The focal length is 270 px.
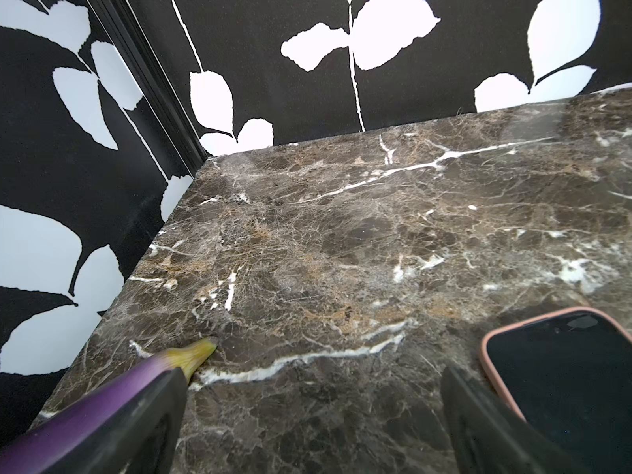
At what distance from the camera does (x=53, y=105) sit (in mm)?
279

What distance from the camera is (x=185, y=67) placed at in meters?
0.39

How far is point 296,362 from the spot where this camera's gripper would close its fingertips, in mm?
99

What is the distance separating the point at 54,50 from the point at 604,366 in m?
0.53

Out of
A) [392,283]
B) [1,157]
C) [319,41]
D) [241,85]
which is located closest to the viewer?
[392,283]

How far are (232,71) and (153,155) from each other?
0.17 m

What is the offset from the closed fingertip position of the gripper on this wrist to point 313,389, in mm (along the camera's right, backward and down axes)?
(0, -79, 45)

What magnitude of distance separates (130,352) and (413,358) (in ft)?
0.74

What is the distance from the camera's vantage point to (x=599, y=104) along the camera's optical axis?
0.31 meters

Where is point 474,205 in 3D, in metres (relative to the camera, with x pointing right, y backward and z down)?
(0.147, -0.249, -0.027)

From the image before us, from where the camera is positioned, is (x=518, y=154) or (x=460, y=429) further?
(x=518, y=154)

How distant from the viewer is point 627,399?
137 millimetres

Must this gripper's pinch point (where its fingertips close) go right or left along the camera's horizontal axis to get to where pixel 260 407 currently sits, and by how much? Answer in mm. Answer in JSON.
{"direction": "left", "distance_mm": 34}

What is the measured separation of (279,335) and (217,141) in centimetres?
36.8

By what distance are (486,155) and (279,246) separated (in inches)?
9.70

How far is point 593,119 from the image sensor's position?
295 mm

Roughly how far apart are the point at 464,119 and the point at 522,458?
380mm

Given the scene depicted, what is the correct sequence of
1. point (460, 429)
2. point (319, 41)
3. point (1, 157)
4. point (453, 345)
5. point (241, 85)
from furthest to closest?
point (241, 85) → point (319, 41) → point (1, 157) → point (453, 345) → point (460, 429)

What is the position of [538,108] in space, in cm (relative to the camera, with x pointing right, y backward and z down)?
(27.8, -33.3, -15.1)

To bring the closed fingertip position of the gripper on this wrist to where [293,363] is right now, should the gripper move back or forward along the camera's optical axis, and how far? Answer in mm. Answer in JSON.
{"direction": "forward", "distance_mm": 92}

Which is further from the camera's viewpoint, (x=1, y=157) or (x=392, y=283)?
(x=1, y=157)

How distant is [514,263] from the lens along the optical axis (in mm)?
204

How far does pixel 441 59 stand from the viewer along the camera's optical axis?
0.34 meters

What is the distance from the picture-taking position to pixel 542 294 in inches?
7.26

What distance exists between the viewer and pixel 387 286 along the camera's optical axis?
0.21 metres

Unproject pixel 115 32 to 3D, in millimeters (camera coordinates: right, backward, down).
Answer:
(-270, -345, -258)

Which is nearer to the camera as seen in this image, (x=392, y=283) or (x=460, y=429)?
(x=460, y=429)
